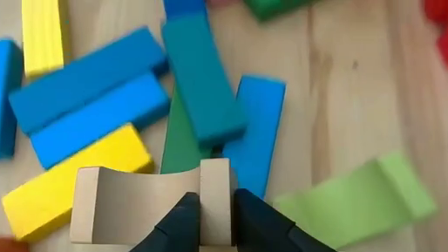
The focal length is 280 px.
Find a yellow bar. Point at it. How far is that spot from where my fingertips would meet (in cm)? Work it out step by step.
Where the fingertips would meet: pixel (210, 209), depth: about 11.0 cm
Yellow bar: pixel (44, 12), depth: about 17.6 cm
Ahead = object depth - fingertip depth = 17.6 - 11.0 = 6.6 cm
Right of the fingertips: about -9.9 cm
Down from the fingertips: about -11.2 cm
Distance = sqrt(ahead^2 + right^2 + down^2) = sqrt(6.6^2 + (-9.9)^2 + (-11.2)^2) = 16.3 cm
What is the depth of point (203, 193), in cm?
9.6
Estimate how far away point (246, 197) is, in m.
0.096
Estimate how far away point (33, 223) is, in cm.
13.3
